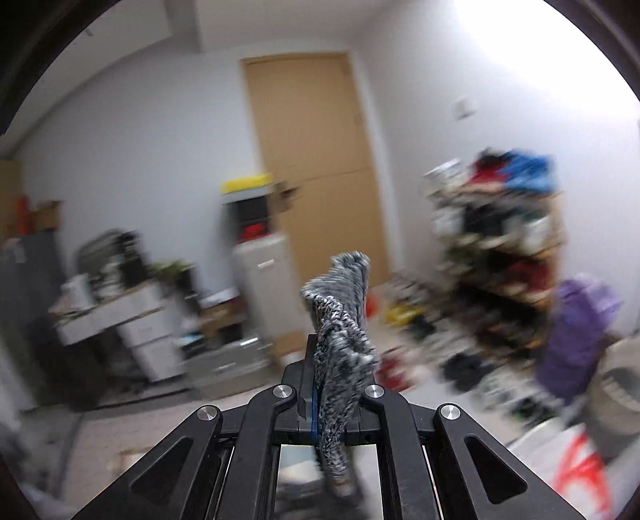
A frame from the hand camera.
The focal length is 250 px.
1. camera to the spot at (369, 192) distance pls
~184 cm
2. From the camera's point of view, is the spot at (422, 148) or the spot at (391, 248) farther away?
The spot at (391, 248)
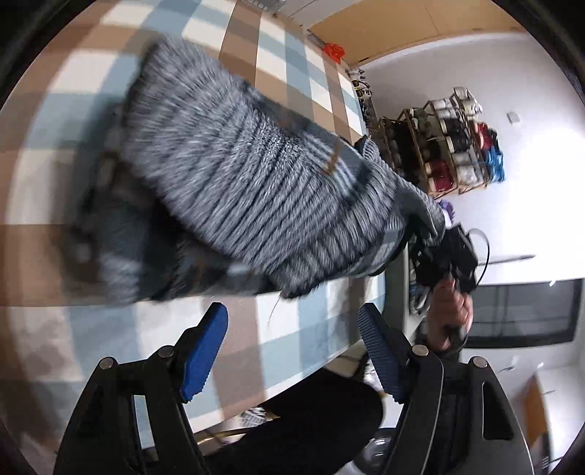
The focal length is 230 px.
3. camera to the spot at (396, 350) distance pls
~7 cm
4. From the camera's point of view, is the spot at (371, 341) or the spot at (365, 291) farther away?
The spot at (365, 291)
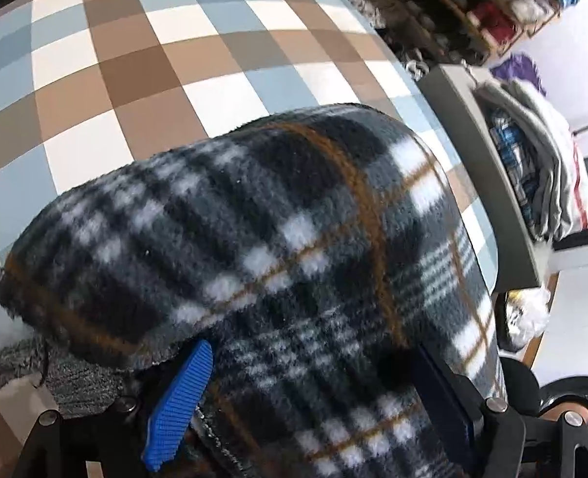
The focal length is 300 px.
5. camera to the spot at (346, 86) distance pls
~32 cm
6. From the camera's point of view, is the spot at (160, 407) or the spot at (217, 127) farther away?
The spot at (217, 127)
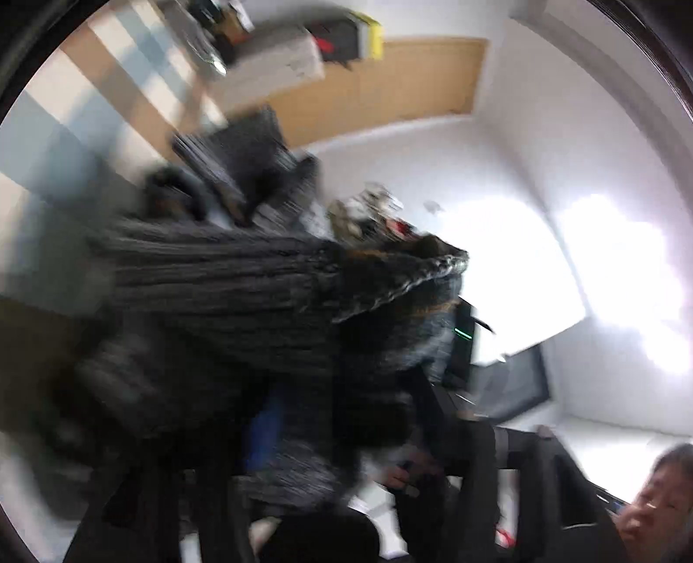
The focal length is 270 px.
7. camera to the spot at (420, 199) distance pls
~196 cm
